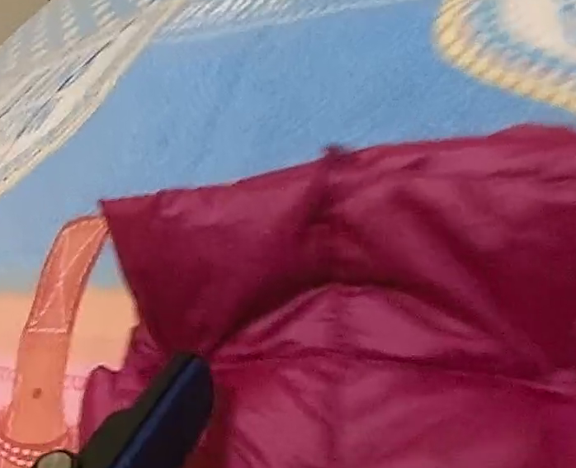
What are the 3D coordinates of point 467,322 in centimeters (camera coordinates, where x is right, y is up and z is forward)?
(4.2, -2.1, 11.4)

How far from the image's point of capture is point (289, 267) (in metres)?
0.129

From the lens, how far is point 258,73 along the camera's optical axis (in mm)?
332

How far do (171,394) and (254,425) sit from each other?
26 millimetres

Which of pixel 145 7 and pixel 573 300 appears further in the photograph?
pixel 145 7

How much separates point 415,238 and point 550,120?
145mm

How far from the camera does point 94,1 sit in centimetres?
72.4

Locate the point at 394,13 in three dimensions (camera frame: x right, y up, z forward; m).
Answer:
(0.070, 0.158, 0.334)

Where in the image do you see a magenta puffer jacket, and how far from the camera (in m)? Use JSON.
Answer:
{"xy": [518, 276], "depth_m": 0.108}

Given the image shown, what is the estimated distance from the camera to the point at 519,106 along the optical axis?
22.7 cm

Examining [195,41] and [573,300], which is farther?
[195,41]

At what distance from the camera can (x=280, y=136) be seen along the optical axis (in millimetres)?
272

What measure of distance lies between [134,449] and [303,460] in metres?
0.041

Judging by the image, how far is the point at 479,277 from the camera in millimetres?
111

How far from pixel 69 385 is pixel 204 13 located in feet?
1.230

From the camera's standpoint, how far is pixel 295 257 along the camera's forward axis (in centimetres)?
12.9

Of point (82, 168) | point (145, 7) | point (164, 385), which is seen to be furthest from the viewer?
point (145, 7)

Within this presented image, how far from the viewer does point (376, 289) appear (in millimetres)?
124
